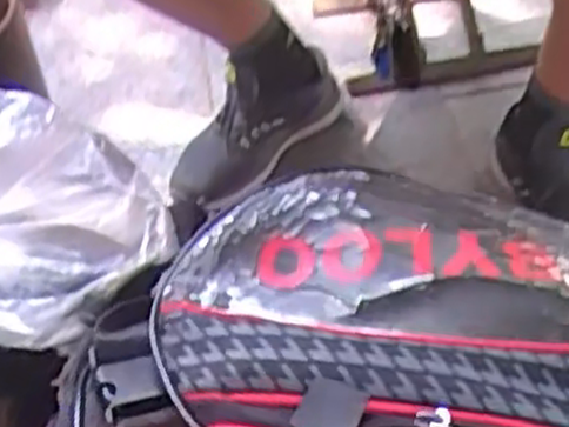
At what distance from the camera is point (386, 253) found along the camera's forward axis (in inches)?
17.75

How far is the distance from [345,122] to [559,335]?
100.6cm

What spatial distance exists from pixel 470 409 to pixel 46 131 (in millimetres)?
553

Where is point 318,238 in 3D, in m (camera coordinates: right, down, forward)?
(0.017, 0.013, 0.480)

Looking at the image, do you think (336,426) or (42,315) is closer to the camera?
(336,426)

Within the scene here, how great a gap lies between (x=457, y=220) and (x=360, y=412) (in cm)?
13.3

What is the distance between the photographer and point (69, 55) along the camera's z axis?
1550 mm

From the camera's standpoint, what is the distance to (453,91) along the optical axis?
1578mm

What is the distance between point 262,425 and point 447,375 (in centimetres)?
8.2

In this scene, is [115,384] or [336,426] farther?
[115,384]

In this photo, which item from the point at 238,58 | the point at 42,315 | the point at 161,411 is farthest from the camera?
the point at 238,58

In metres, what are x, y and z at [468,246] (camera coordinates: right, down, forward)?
(0.093, 0.017, 0.469)

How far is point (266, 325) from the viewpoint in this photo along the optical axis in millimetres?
433

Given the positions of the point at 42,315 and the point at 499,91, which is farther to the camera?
the point at 499,91

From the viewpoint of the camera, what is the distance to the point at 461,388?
396 millimetres

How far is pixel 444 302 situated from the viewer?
1.434 ft

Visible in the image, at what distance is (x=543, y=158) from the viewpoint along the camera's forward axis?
1104 mm

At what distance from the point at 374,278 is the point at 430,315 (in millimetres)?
33

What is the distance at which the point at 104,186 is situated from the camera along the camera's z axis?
842mm

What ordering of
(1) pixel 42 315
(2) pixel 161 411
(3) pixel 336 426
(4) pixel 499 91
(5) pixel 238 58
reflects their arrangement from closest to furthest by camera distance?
(3) pixel 336 426, (2) pixel 161 411, (1) pixel 42 315, (5) pixel 238 58, (4) pixel 499 91

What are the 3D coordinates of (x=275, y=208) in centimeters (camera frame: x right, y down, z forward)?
(-0.5, -0.3, 49.3)

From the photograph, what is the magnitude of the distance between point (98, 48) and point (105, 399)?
1.17m

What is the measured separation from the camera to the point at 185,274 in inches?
18.88
